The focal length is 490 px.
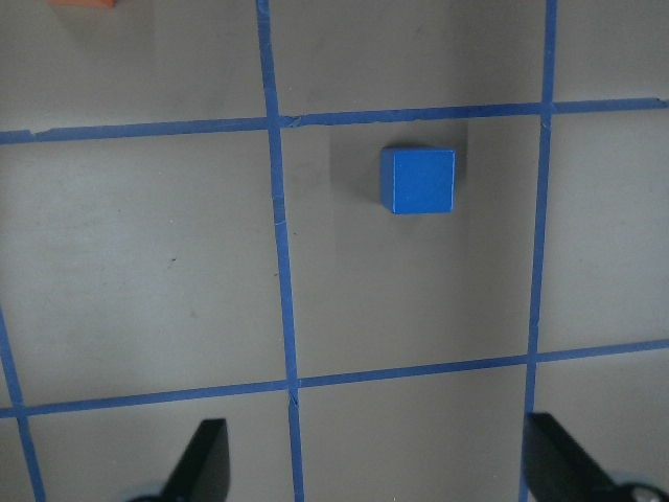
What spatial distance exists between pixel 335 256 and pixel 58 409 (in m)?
0.29

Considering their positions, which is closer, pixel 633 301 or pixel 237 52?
pixel 237 52

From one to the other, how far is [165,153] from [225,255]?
0.10 metres

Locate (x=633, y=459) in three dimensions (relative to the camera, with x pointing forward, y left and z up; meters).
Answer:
(0.531, -0.327, -0.229)

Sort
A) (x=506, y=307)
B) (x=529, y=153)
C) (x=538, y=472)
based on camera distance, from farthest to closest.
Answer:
(x=506, y=307) > (x=529, y=153) > (x=538, y=472)

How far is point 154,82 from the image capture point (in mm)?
383

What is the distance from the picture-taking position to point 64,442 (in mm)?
448

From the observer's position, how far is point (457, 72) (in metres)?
0.41

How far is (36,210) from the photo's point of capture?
0.40 m

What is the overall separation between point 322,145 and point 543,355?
11.80 inches

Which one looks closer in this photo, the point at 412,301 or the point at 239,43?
the point at 239,43

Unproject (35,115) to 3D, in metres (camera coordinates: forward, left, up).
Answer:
(0.379, 0.236, 0.106)

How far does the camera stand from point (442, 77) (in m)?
0.41

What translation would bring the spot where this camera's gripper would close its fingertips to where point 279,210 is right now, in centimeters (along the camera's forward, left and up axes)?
(25.9, 6.1, 9.2)

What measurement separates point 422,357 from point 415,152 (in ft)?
0.67

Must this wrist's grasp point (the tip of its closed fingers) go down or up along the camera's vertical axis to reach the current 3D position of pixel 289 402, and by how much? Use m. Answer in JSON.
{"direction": "down", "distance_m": 0.087}

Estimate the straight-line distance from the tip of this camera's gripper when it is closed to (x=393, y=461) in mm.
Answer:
372

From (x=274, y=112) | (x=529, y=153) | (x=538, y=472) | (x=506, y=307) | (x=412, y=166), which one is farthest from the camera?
(x=506, y=307)

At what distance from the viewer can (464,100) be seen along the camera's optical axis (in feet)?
1.36

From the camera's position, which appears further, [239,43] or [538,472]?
[239,43]

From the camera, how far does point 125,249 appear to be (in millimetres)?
412

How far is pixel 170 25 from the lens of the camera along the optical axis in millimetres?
374

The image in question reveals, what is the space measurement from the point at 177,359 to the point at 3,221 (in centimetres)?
18.3

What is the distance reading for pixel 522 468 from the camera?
20.28 inches

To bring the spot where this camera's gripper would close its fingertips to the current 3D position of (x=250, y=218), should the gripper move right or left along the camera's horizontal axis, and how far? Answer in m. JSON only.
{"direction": "left", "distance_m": 0.086}

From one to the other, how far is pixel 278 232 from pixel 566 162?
265 mm

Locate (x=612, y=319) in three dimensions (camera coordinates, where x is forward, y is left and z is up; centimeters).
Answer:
(48.3, -27.4, -6.8)
